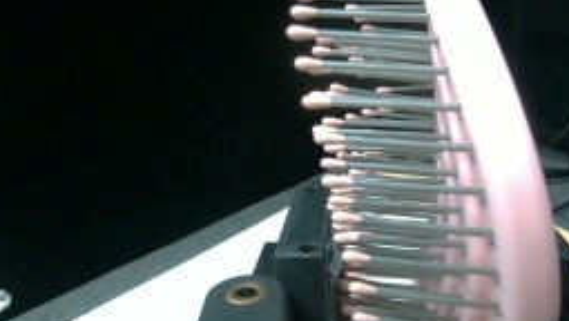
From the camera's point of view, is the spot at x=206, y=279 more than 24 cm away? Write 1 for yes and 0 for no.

1

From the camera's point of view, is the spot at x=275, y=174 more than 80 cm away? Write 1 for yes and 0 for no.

1

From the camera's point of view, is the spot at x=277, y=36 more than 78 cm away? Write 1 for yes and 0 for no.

1

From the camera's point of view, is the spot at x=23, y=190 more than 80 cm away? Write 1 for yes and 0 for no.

1

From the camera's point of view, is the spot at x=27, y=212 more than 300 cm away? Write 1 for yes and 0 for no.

0

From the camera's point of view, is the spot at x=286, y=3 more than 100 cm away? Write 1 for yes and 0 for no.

1

